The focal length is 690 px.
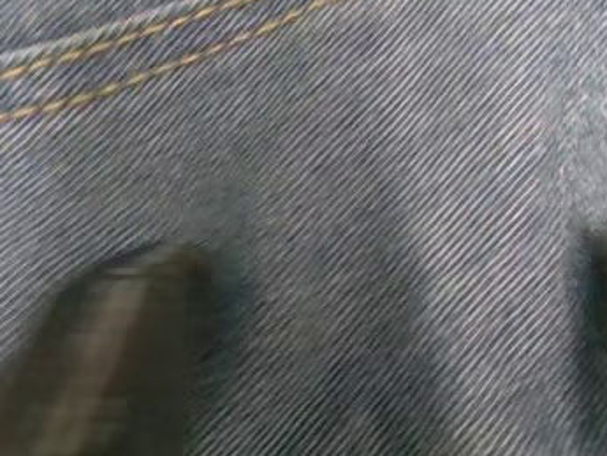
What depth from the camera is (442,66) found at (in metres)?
0.101

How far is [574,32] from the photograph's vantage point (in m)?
0.101

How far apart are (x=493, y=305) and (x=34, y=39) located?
81 mm

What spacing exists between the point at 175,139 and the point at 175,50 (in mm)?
14

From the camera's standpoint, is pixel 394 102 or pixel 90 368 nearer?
pixel 90 368

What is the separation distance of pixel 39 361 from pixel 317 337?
0.134 feet

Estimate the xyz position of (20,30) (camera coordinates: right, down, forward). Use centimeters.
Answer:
(-4.5, -3.1, 11.1)

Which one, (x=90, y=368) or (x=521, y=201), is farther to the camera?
(x=521, y=201)

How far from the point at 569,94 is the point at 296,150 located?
4.1cm

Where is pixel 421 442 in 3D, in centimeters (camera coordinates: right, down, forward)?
(1.6, 2.8, 9.2)

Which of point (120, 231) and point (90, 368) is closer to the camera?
point (90, 368)

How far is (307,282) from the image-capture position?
100mm

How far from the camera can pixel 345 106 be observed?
0.102 metres

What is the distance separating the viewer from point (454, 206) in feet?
0.325

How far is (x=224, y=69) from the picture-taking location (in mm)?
107

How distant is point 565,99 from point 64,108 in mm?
75

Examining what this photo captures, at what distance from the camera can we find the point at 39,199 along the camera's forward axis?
106 millimetres

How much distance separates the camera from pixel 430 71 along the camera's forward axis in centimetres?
10.1

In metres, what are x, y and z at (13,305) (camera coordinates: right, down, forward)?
(-0.042, 0.011, 0.104)

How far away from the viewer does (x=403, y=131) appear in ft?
0.331
